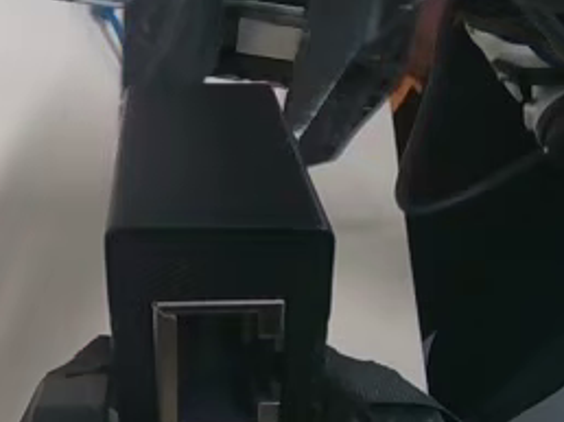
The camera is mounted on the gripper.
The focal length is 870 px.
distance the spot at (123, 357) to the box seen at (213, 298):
10 mm
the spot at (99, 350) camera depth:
89 mm
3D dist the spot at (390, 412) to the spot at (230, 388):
14 mm
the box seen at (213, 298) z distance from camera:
76 mm
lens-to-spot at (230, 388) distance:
78 mm
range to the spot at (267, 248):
76 mm
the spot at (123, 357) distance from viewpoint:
76 mm
